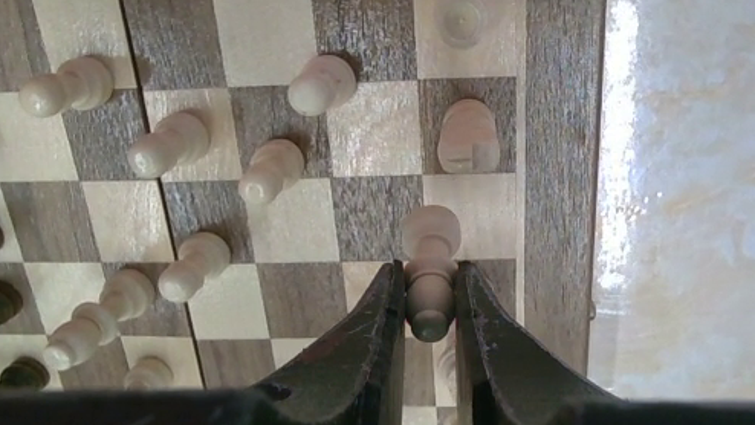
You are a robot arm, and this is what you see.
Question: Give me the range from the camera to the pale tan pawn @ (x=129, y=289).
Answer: Roughly 8 in.

